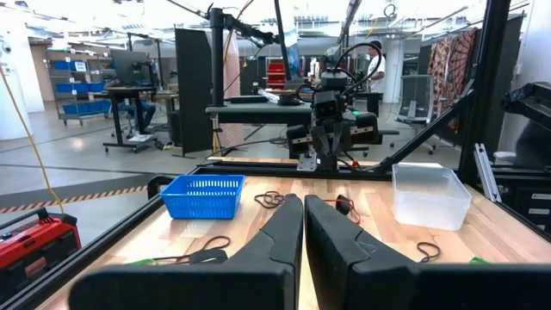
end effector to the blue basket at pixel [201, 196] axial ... 372mm
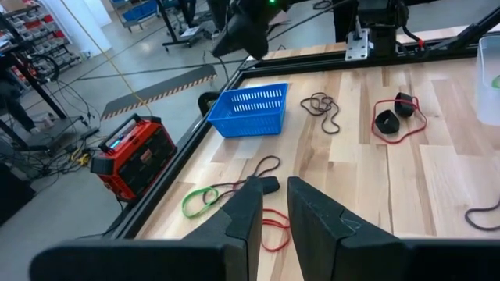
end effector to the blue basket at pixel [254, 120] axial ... 368mm
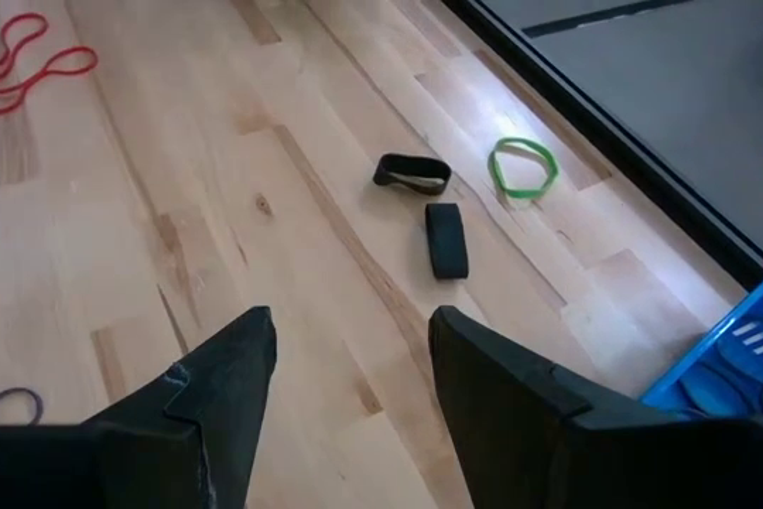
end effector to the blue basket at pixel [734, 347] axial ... 150mm
